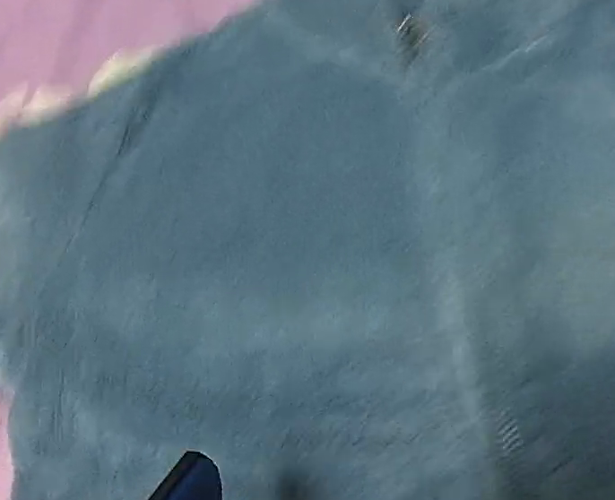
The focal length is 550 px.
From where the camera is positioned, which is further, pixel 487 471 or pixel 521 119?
pixel 521 119

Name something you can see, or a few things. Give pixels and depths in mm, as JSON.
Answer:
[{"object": "blue fleece zip jacket", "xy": [453, 273], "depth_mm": 157}]

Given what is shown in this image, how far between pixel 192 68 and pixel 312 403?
17.3 centimetres

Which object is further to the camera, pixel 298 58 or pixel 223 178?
pixel 298 58

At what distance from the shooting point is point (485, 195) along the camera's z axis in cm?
16.8

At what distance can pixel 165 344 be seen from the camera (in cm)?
17.2

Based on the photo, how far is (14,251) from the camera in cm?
21.5

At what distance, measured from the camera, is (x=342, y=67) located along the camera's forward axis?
8.72 inches

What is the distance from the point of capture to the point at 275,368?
0.16 meters

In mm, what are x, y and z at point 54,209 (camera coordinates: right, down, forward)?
(-111, -19, 222)

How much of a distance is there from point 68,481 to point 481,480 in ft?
0.43

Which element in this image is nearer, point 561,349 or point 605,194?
point 561,349

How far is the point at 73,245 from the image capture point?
0.682ft

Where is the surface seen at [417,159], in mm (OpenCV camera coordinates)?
(36, -31, 184)

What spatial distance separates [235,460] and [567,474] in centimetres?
9.0

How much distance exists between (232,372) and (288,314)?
0.02 metres

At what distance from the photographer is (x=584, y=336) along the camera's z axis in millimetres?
133

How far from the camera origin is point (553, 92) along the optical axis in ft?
0.62
